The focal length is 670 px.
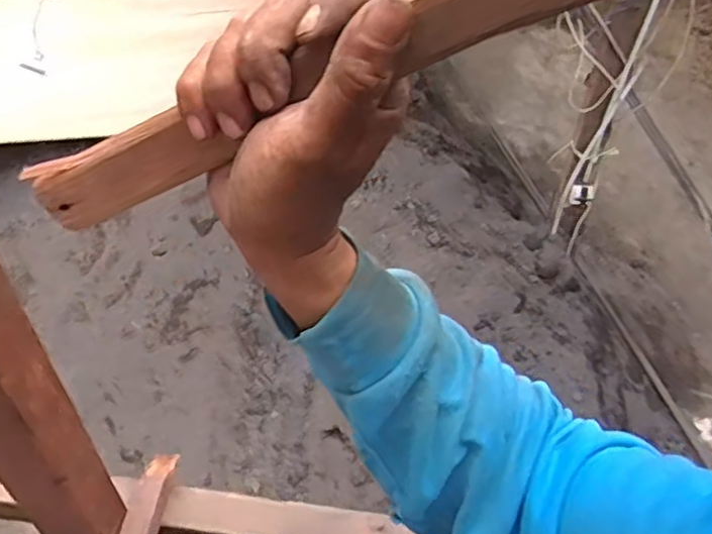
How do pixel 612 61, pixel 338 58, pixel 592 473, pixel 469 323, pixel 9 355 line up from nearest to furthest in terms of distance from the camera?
pixel 338 58 < pixel 592 473 < pixel 9 355 < pixel 612 61 < pixel 469 323

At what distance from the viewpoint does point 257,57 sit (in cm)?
23.7

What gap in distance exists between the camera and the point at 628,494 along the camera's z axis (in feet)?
1.099

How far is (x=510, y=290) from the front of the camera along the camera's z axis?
2.574m

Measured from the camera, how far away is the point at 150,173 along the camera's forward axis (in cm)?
29.6

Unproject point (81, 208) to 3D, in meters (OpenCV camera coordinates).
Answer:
(-0.130, -0.029, 0.316)

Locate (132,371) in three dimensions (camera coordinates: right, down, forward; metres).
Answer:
(-0.854, 0.390, 2.639)

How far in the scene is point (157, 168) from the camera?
29.3 centimetres

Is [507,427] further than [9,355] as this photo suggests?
No

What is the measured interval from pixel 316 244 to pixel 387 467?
138 mm

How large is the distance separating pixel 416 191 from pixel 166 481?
2082 millimetres

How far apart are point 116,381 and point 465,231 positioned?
58.11 inches

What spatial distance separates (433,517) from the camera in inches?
14.68

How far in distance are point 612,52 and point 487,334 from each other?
42.96 inches

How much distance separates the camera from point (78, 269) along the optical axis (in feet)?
8.803

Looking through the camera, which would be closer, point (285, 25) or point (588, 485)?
point (285, 25)

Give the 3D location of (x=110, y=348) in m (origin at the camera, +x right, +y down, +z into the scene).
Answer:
(-0.950, 0.306, 2.659)

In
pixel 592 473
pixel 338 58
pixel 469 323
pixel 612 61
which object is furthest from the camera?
pixel 469 323

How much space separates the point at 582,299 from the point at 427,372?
253.9 centimetres

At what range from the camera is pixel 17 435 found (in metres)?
0.567

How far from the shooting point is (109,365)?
8.779ft

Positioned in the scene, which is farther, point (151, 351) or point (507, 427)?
point (151, 351)

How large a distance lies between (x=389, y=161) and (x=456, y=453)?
2.583 m
